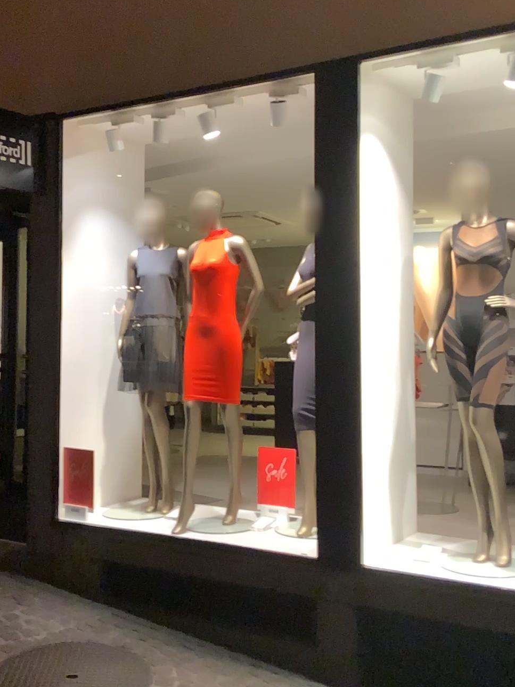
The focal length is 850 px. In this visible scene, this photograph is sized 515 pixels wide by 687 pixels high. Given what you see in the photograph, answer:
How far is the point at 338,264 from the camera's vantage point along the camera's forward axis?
4.23 meters

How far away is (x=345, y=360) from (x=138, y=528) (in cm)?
149

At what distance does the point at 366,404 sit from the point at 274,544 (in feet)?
2.76

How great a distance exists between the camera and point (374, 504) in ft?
13.6

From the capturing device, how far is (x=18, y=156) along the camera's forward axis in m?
4.83

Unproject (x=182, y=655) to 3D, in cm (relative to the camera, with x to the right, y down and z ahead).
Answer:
(-36, 148, 411)

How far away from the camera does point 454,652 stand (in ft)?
12.3

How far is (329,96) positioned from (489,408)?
67.0 inches

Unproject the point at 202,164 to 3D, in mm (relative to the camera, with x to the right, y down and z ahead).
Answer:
(-321, -1043, 4897)

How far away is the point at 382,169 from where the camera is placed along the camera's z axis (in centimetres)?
422

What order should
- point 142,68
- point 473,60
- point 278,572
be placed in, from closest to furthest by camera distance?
point 473,60
point 278,572
point 142,68

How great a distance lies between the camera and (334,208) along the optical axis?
4.24m

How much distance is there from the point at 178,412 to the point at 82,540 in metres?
0.91

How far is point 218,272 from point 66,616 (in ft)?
6.48

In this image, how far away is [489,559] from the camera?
399 cm

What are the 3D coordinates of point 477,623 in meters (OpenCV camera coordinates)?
(0.93, 1.19, 3.69)

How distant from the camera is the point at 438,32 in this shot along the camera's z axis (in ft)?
12.3

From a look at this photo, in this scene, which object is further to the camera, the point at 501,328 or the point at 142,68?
the point at 142,68

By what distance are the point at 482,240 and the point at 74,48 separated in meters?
2.59

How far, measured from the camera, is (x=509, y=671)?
3.62 metres

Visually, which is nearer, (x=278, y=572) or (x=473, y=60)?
(x=473, y=60)

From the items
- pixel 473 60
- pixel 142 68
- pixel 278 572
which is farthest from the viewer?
pixel 142 68
